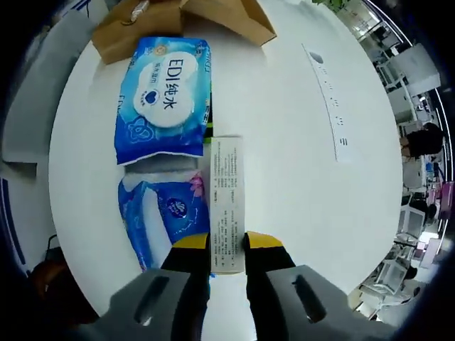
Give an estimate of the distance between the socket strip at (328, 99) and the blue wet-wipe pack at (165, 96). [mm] approx. 290 millimetres
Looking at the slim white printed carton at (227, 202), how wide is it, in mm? approx. 27 millimetres
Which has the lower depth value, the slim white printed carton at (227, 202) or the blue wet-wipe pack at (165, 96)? the slim white printed carton
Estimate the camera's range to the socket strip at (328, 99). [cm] approx. 22.8 centimetres
